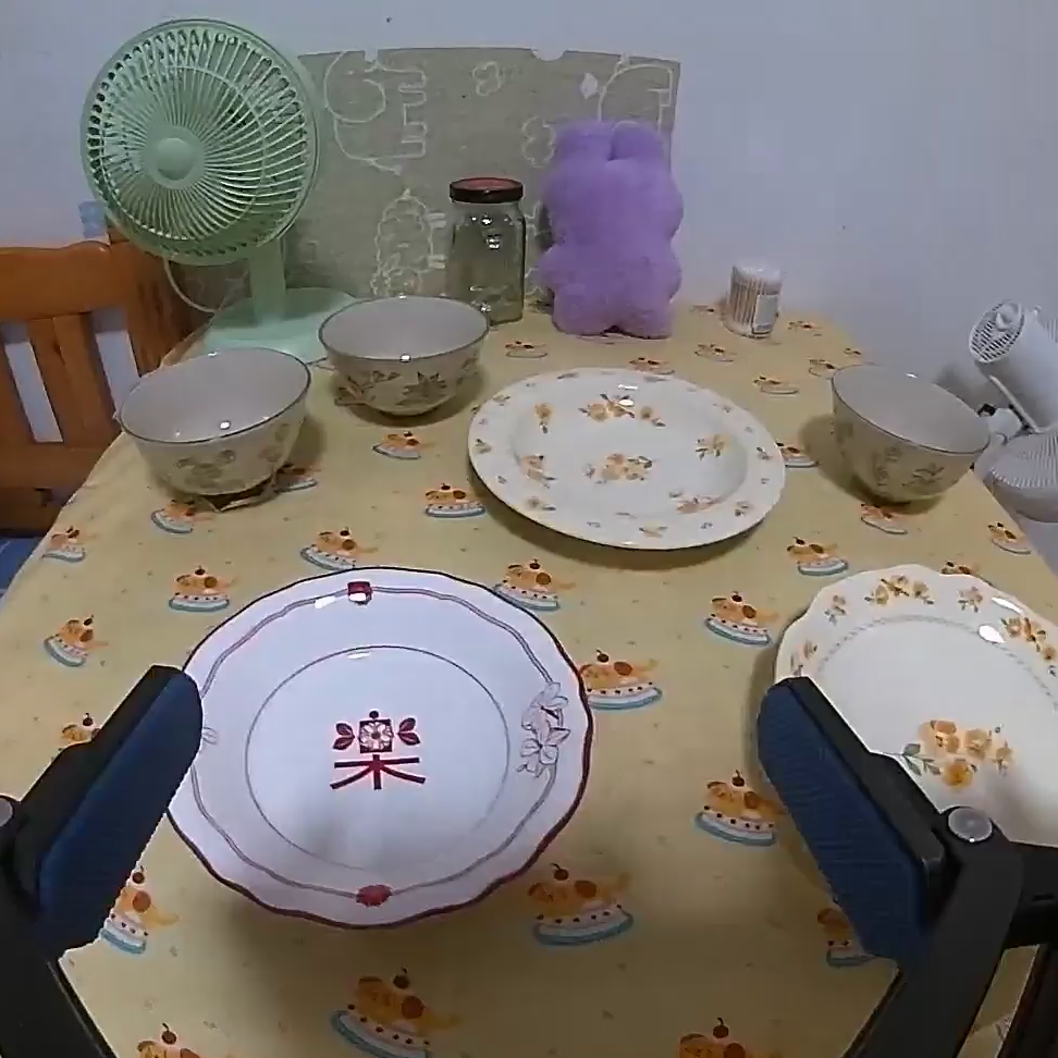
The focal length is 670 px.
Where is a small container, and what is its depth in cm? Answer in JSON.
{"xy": [483, 272], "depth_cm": 63.1}
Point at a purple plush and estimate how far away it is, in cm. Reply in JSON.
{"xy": [611, 199], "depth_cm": 59.3}
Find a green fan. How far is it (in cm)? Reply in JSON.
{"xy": [199, 120], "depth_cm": 41.9}
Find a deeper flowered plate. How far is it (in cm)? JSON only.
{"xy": [393, 754], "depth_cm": 27.1}
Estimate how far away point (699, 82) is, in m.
0.595
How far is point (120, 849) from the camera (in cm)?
7.2
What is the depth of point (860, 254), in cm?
69.4
